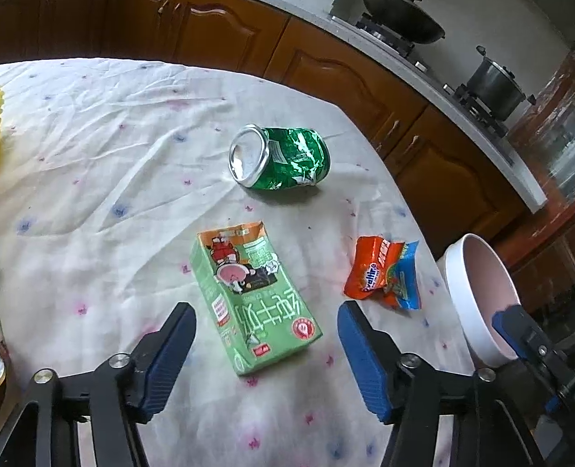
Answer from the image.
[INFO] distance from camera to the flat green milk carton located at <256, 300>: 0.152 meters
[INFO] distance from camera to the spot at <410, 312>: 0.240 meters
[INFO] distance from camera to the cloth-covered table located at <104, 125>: 0.208 meters
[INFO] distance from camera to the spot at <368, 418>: 0.163 meters
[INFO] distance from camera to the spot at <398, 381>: 0.072 meters
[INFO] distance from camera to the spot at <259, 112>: 0.322 meters
